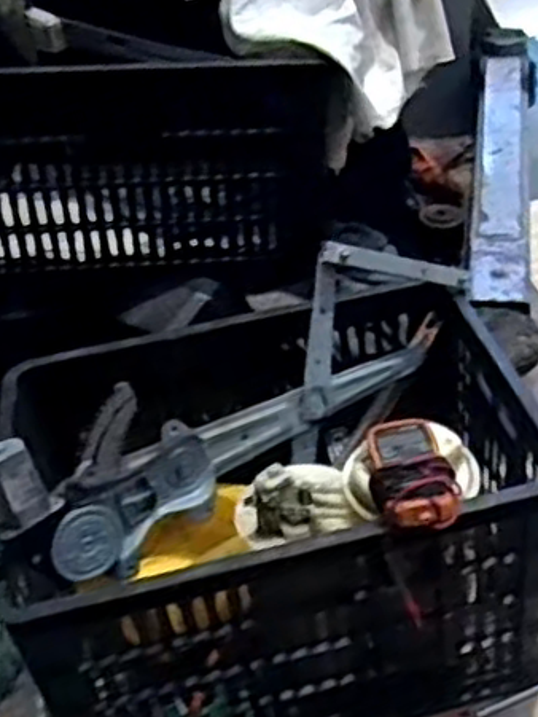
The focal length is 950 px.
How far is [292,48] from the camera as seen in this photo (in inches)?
42.05

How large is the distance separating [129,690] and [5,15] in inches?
34.24

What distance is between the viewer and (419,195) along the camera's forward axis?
1629 millimetres

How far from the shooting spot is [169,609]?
801 mm

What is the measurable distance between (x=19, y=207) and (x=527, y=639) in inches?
29.64

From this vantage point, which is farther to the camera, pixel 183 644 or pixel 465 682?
pixel 465 682

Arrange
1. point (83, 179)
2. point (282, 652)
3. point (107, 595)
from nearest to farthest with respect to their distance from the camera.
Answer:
point (107, 595)
point (282, 652)
point (83, 179)

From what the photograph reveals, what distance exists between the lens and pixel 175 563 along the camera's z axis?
1.14m

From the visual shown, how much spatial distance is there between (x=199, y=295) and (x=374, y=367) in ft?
0.85

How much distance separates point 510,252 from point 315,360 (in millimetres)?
555

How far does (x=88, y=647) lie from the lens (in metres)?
0.81

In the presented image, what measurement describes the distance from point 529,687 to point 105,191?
2.412 feet

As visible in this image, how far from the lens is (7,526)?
0.79 metres

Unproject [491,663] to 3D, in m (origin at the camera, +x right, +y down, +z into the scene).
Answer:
(0.218, 0.299, 0.940)

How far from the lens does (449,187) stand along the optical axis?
1.73 metres

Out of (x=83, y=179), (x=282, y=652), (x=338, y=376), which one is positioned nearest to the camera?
(x=282, y=652)

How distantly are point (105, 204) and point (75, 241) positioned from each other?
6.2 centimetres

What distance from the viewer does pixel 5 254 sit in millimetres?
1191

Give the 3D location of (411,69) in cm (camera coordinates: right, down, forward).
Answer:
(19.4, -39.3, 127.3)

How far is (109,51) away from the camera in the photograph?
1.21 m

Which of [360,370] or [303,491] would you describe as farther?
[360,370]

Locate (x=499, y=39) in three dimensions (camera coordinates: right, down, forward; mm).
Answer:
(453, -629, 1834)

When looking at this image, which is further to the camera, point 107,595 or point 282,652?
point 282,652
